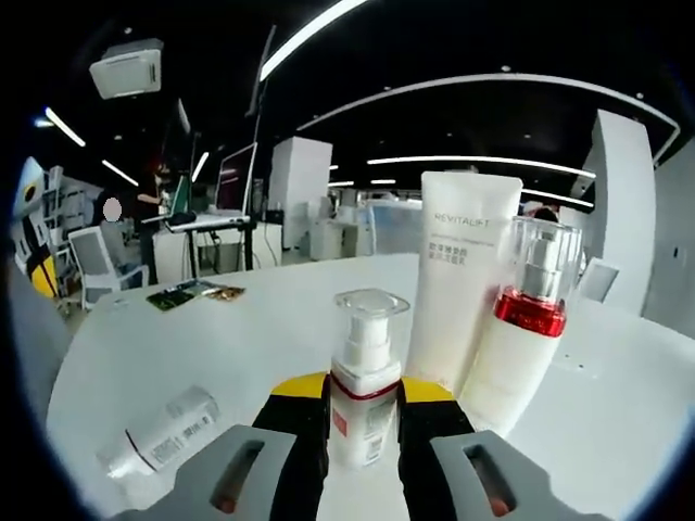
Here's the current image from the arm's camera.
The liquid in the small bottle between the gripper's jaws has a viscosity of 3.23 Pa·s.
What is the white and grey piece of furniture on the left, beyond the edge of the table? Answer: An office chair
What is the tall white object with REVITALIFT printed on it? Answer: It is a white tube that looks like a skincare product.
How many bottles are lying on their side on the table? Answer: There is one bottle lying on its side.
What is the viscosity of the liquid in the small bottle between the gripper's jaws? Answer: 3.23 Pa·s
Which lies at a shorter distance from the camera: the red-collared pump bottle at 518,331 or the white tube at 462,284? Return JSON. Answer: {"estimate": "red-collared pump bottle"}
